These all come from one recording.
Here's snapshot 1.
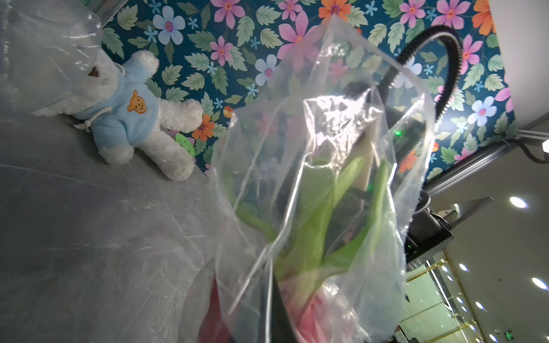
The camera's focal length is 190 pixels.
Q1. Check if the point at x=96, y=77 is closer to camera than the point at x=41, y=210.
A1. No.

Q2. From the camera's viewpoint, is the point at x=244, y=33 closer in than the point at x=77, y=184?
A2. No.

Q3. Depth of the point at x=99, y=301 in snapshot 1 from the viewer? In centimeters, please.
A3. Its depth is about 21.9 cm.

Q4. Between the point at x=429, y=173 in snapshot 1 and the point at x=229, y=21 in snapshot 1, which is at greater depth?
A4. Looks like the point at x=429, y=173 in snapshot 1.

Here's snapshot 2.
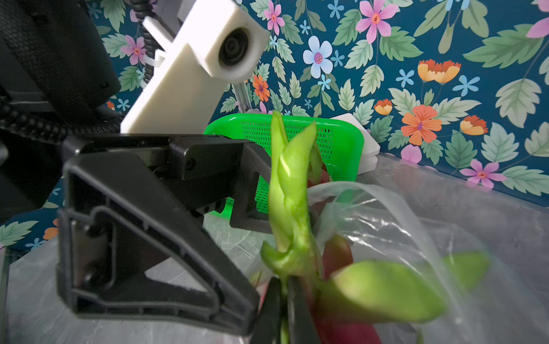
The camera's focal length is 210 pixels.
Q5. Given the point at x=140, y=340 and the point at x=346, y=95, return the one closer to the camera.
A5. The point at x=140, y=340, it seems.

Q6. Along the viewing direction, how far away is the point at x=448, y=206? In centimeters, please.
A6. 36.1 cm from the camera.

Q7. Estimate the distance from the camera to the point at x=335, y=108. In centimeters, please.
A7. 53.5 cm or so.

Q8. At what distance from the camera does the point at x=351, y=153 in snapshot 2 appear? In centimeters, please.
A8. Looks like 38.0 cm.

